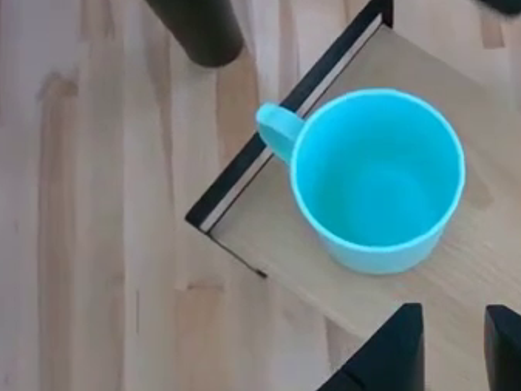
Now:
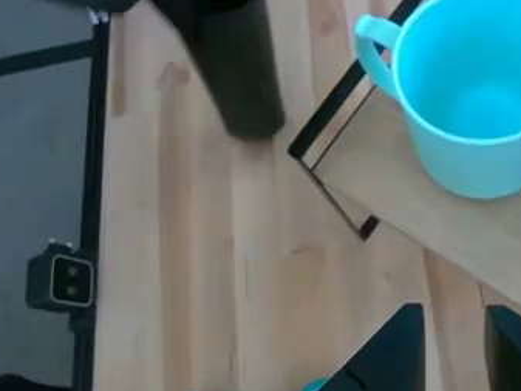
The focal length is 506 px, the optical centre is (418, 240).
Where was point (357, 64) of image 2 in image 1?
[258, 136]
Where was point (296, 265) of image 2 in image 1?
[191, 300]
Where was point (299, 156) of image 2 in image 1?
[196, 224]
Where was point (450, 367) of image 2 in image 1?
out of view
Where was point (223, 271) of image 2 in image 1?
[111, 304]
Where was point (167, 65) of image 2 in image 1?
[50, 76]
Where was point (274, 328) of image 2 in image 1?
[166, 365]
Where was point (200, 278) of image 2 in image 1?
[84, 312]
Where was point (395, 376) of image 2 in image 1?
on the gripper
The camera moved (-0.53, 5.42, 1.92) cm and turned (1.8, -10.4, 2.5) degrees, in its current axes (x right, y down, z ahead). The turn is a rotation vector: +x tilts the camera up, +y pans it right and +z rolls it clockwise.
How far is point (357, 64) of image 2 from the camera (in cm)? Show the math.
In image 1: (258, 136)
Lens distortion: small
Corrected for the turn = (258, 136) rotated by (-1.8, 10.4, -2.5) degrees = (351, 161)
Disparity in y = 161 - 64 = 97 px
Pixels from centre = 161 - 240 = -79 px
Depth = (focal length * move down - pixels from centre * move ahead) / disparity = (506 * 5.42 - (-79) * 1.92) / 97 = (2742.52 - (-151.68)) / 97 = 2894.2 / 97 = 29.8 cm
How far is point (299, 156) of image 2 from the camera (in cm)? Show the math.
In image 1: (196, 224)
Lens distortion: small
Corrected for the turn = (196, 224) rotated by (-1.8, 10.4, -2.5) degrees = (298, 248)
Disparity in y = 248 - 156 = 92 px
Pixels from centre = 248 - 240 = 8 px
Depth = (focal length * move down - pixels from centre * move ahead) / disparity = (506 * 5.42 - 8 * 1.92) / 92 = (2742.52 - 15.36) / 92 = 2727.16 / 92 = 29.6 cm
